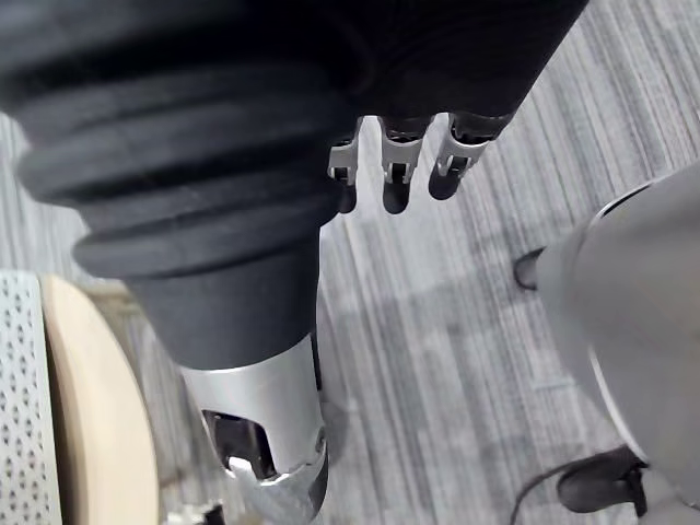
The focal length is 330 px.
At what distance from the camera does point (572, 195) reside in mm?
532

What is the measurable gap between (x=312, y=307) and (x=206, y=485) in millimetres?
872

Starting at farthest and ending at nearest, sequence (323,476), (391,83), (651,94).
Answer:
1. (651,94)
2. (323,476)
3. (391,83)

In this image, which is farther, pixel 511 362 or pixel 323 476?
pixel 511 362

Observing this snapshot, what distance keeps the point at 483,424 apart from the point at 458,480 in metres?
0.110

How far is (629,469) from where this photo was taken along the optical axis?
0.465 meters

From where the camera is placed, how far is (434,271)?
0.603m

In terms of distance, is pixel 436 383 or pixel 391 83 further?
pixel 436 383

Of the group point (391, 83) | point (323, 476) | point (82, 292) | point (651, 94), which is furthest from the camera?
point (651, 94)

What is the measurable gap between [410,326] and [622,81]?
0.518m

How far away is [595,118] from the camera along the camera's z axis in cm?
52.7

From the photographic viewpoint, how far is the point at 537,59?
64 mm

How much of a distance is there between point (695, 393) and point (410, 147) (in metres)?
0.189

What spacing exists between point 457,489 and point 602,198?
53.8 cm

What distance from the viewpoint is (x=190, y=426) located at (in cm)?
77.3

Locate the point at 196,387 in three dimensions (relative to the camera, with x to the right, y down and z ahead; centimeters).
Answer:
(-3.0, 2.3, 6.8)

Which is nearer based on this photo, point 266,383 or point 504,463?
point 266,383

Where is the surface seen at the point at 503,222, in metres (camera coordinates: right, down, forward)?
(0.277, -0.089, 0.566)

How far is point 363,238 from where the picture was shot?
654 mm

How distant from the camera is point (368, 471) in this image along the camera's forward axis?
63.7 cm

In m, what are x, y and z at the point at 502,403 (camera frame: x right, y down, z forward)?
(0.271, 0.215, 0.557)

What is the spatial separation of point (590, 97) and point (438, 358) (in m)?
0.493

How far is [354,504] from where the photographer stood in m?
0.645
